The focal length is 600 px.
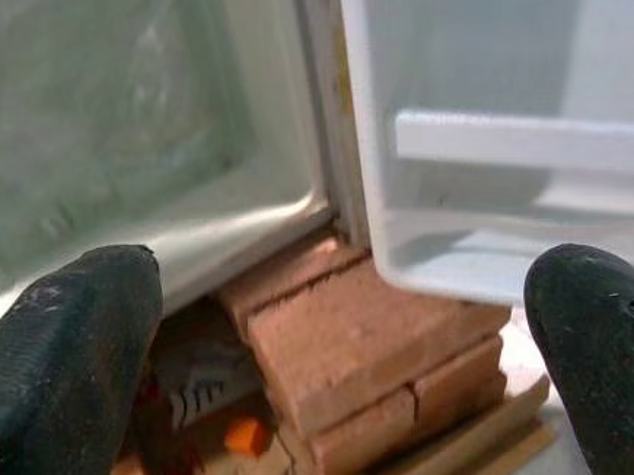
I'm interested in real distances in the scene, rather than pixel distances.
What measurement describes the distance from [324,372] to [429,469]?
0.540 ft

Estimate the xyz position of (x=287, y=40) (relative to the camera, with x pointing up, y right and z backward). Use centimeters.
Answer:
(12.8, -1.9, -38.8)

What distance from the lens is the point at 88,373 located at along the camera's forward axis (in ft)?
0.23

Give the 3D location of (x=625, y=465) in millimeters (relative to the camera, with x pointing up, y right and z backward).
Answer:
(-29, 39, -75)

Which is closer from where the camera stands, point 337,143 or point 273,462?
point 337,143

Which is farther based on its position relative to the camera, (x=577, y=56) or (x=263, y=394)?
(x=263, y=394)

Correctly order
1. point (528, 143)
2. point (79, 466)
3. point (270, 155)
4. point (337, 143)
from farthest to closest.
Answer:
point (270, 155) > point (337, 143) > point (528, 143) > point (79, 466)

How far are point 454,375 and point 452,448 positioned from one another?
7.5cm

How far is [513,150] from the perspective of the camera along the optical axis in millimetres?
293

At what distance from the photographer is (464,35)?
0.32 meters

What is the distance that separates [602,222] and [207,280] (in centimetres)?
29.0

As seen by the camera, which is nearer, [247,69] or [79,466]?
[79,466]

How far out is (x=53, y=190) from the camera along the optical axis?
45.3 centimetres

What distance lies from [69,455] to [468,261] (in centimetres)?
31.3

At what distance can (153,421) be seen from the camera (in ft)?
2.08

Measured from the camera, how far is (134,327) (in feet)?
0.29

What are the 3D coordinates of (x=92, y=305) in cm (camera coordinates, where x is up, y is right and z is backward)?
(-0.8, -2.8, -7.3)

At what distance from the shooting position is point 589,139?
0.911ft

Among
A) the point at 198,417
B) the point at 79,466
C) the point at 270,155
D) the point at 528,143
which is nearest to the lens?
the point at 79,466

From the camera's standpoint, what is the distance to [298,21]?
36.5cm

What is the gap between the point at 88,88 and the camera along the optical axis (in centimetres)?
42.5

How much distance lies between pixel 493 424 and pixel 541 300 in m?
0.50

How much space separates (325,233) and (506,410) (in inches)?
9.23
